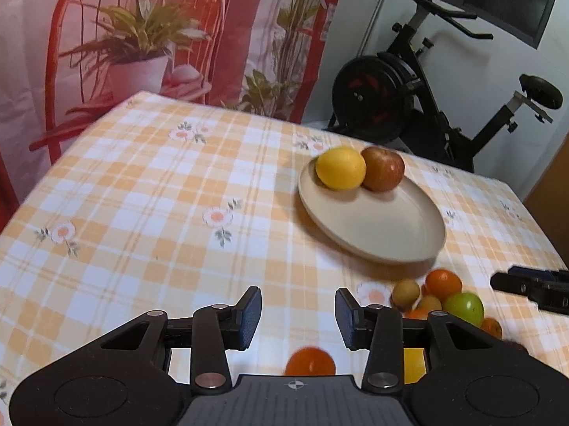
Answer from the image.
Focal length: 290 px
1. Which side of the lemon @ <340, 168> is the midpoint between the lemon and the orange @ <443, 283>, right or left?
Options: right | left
right
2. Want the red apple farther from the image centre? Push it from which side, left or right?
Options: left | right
left
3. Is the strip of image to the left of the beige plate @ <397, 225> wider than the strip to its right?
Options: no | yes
yes
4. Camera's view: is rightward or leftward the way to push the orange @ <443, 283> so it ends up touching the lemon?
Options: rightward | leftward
leftward
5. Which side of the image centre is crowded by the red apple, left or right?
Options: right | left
right
